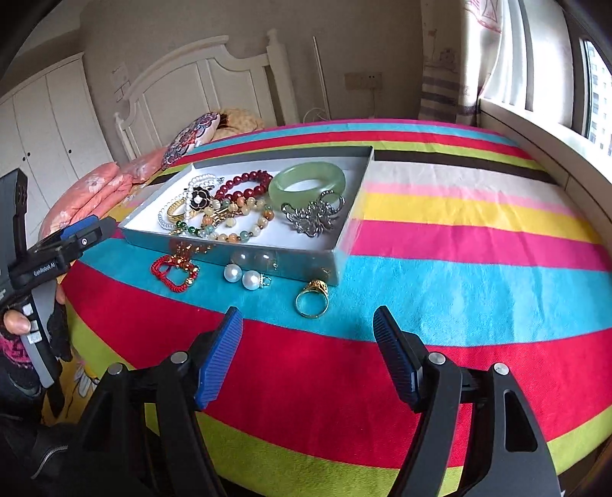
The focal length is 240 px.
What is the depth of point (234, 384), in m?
0.116
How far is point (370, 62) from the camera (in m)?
0.798
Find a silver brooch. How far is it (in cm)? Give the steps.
Position in the image: (319, 214)
Edges: (311, 201), (321, 233)
Apparent size = sqrt((321 - 311)^2 + (233 - 201)^2) = 34 px
Physical size ≈ 2.9 cm
Distance = focal length * physical size / apparent size = 240 * 2.9 / 34 = 20.5 cm
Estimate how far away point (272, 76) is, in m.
0.927
